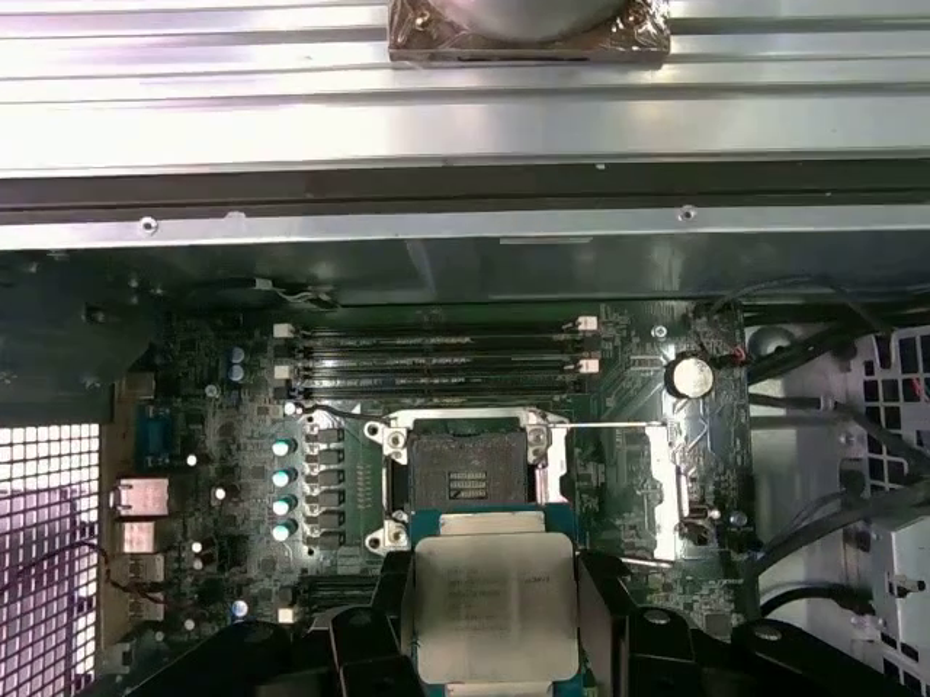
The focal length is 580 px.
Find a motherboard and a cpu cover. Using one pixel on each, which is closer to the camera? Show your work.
Motherboard: pixel (541, 402), depth ≈ 29.1 cm
Cpu cover: pixel (430, 29), depth ≈ 32.1 cm
Comparison: 29.1 < 32.1
Closer to the camera: motherboard
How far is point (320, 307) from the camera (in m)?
0.293
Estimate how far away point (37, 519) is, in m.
0.218
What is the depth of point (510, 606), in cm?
15.3
